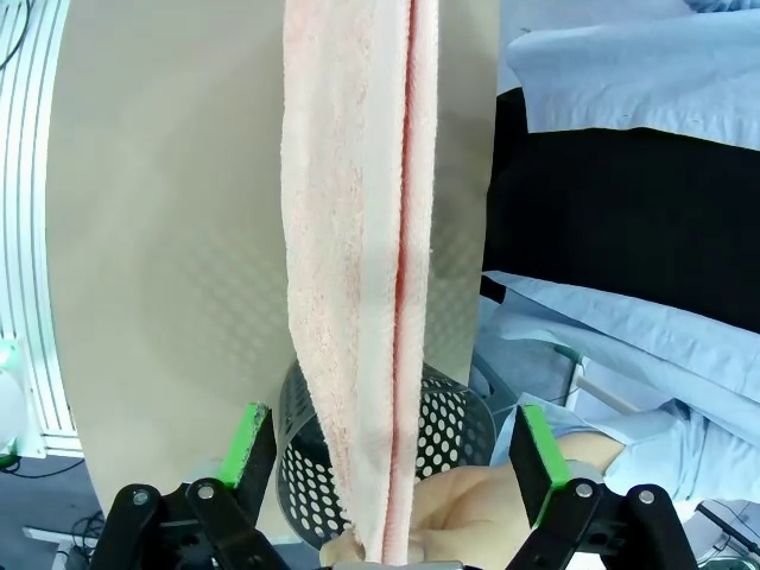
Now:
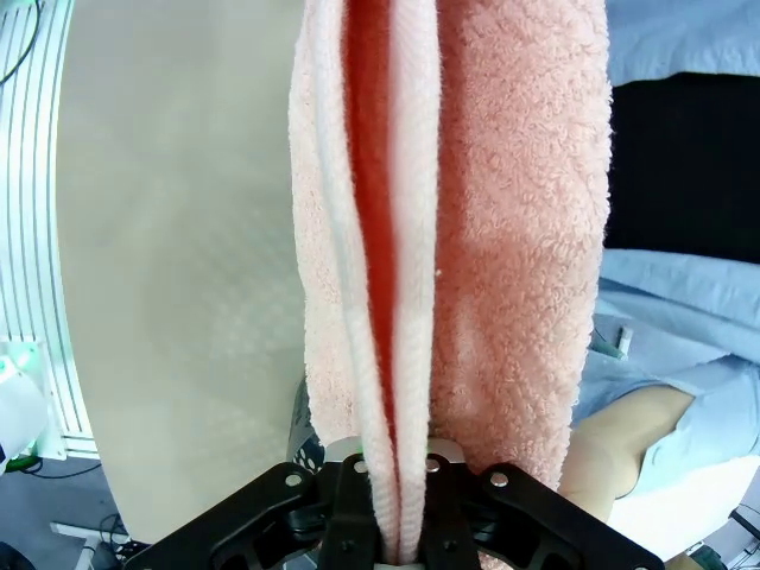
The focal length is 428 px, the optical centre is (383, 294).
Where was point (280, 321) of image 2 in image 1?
[263, 316]
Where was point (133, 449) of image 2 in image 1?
[117, 444]
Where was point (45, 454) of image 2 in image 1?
[24, 452]
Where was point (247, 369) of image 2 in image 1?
[230, 363]
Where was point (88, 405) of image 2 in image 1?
[73, 400]
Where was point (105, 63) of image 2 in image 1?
[98, 63]
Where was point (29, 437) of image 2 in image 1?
[8, 435]
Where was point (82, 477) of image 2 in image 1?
[59, 478]
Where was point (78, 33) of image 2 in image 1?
[73, 33]
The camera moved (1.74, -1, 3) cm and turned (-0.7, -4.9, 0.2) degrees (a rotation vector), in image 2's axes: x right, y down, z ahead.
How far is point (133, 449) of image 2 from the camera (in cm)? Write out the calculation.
In image 1: (117, 444)
Lens distortion: too large to triangulate
Depth by eye: about 49.9 cm
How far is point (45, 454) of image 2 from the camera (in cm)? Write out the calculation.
In image 1: (24, 452)
Lens distortion: too large to triangulate
Depth by eye: about 58.6 cm
